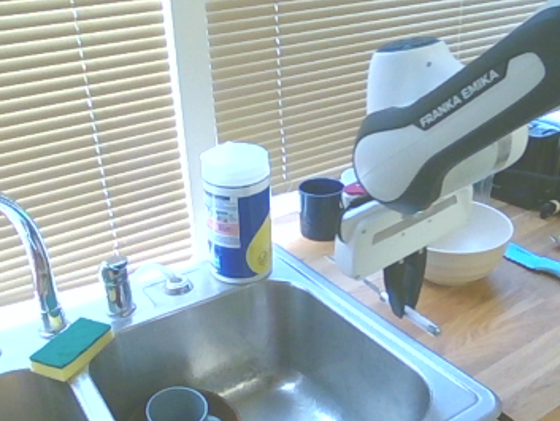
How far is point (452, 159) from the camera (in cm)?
50.1
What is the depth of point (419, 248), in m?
0.762
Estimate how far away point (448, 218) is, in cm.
76.1
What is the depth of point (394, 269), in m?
0.749
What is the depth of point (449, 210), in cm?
75.7
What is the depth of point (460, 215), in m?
0.772
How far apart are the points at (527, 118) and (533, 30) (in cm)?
6.1
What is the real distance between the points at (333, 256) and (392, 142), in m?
0.216
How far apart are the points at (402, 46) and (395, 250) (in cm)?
23.6
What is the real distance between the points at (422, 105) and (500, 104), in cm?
6.9
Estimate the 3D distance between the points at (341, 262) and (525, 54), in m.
0.336
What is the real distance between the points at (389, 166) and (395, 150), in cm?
1.6
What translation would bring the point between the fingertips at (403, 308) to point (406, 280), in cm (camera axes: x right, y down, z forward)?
-0.4, -4.2, -3.5
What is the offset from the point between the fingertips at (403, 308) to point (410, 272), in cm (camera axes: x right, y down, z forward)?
0.1, -5.1, -2.8
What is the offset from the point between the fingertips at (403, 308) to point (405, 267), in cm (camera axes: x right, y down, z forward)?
-0.8, -5.9, -4.5
